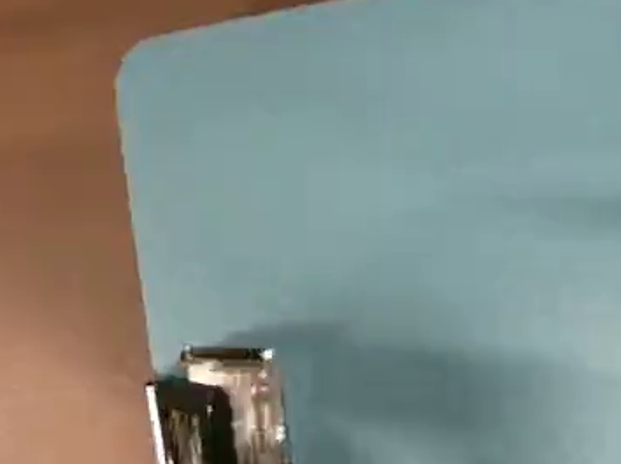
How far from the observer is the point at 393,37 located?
131 millimetres

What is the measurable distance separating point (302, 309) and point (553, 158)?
5.2cm

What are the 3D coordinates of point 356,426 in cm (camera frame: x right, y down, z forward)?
(0.9, 3.8, 13.2)

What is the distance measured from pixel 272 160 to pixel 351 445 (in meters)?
0.058

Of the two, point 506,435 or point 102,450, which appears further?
point 102,450

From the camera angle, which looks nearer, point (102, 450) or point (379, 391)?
point (379, 391)

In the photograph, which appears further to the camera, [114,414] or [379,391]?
[114,414]

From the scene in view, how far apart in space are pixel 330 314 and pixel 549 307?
3.9cm

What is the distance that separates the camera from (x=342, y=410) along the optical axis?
13.3cm

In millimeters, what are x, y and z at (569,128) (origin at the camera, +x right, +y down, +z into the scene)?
(44, -18, 126)

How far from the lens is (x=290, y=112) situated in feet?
0.438

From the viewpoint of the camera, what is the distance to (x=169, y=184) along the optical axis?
0.452 ft

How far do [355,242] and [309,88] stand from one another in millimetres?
31

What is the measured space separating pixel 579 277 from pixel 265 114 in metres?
0.065

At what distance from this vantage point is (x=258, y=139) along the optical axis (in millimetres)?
135

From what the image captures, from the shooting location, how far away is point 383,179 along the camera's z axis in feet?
0.428

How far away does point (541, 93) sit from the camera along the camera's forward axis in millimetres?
127

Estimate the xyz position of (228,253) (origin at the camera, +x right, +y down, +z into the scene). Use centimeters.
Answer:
(-1.7, 0.4, 13.6)

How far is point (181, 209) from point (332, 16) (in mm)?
47

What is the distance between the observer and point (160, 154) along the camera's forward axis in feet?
0.453

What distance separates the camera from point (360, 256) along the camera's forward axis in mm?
131
